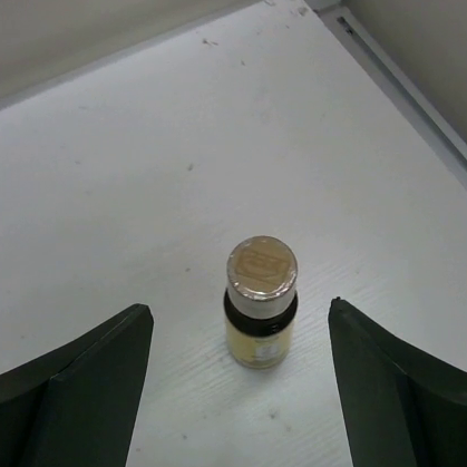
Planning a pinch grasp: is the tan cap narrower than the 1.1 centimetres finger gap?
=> Nope.
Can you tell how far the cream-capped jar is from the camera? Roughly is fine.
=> About 17 centimetres.
